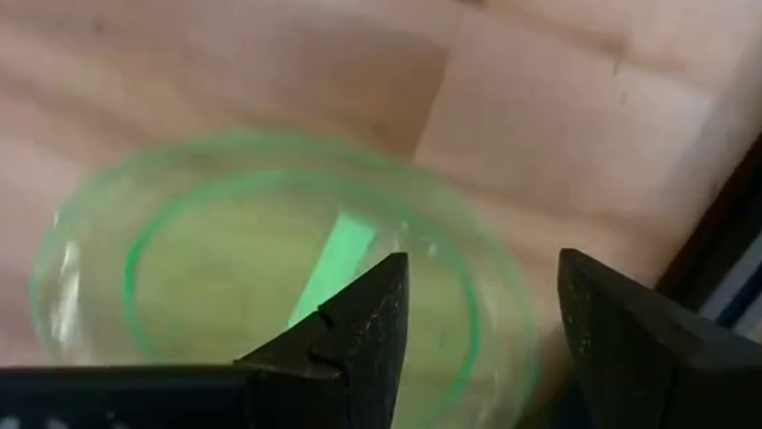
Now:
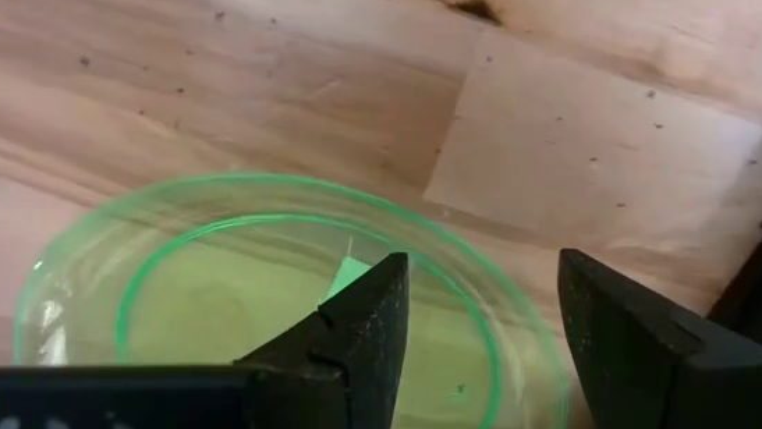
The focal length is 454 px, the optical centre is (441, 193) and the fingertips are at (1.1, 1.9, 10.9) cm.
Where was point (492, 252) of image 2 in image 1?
[476, 211]
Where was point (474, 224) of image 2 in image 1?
[460, 184]
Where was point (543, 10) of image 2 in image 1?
out of view
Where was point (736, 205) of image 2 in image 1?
[690, 173]
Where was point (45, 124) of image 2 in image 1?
[58, 87]
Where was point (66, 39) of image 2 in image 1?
[78, 4]
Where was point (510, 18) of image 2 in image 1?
out of view
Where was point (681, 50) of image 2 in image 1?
[641, 30]
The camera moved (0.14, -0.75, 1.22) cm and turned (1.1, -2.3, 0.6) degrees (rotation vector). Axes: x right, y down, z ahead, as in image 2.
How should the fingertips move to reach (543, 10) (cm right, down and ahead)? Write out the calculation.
Match in image 1: out of view, so can't triangulate
Depth by eye ~ 9.9 cm
Right of the camera = (x - centre x) * depth / focal length = (543 - 441) * 9.9 / 454 = 2.2 cm
Down from the camera = (y - centre y) * depth / focal length = (10 - 193) * 9.9 / 454 = -4.0 cm
From the fingertips = (right, down, depth) - fingertips = (2.2, -4.0, 9.9) - (1.1, 1.9, 10.9) = (1.1, -5.9, -1.0) cm
Between the fingers? no
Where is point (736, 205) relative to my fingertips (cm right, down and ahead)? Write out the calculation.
Match in image 1: (690, 173)
Lens distortion: small
With the camera's turn undone = (690, 173) rotated by (-1.1, 2.3, -0.6) degrees = (714, 179)
Disparity in y = 179 - 205 = -26 px
Pixels from centre = 179 - 193 = -14 px
Depth = (focal length * move down - pixels from centre * move ahead) / disparity = (454 * (-0.75) - (-14) * 1.22) / (-26) = (-340.5 - (-17.08)) / (-26) = -323.42 / (-26) = 12.4 cm
Right of the camera = (x - centre x) * depth / focal length = (736 - 441) * 12.4 / 454 = 8.1 cm
Down from the camera = (y - centre y) * depth / focal length = (205 - 193) * 12.4 / 454 = 0.3 cm
From the fingertips = (right, down, depth) - fingertips = (8.1, 0.3, 12.4) - (1.1, 1.9, 10.9) = (7.0, -1.6, 1.5) cm
Between the fingers? no
